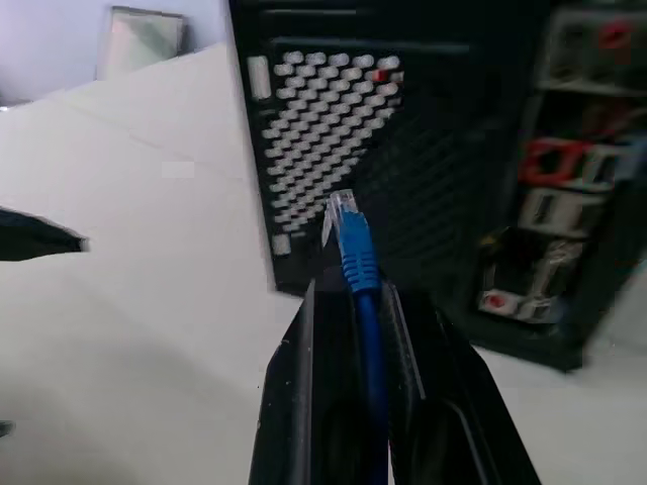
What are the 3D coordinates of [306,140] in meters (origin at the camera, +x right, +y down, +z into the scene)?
(-0.006, -0.053, 0.207)

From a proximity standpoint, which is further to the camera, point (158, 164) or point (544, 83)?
point (158, 164)

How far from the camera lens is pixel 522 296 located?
0.217 meters

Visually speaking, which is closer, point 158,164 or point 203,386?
point 203,386

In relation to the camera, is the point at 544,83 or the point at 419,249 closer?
the point at 544,83

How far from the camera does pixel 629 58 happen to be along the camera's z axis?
138mm

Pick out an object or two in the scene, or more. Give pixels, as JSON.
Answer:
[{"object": "blue ethernet cable", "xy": [364, 304]}]

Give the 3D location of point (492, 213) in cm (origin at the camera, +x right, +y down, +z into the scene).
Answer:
(8.5, -1.4, 19.4)

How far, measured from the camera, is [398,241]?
226 millimetres

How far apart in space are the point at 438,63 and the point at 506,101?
0.032 m

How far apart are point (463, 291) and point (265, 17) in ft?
0.579

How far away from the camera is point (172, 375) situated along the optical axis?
230 millimetres

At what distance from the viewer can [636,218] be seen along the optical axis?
0.169 metres

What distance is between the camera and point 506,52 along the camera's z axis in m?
0.151

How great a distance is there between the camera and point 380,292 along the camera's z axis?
3.19 inches

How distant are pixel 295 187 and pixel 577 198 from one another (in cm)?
13.9

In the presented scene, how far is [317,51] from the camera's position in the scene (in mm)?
178

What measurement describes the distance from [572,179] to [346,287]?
0.465 ft
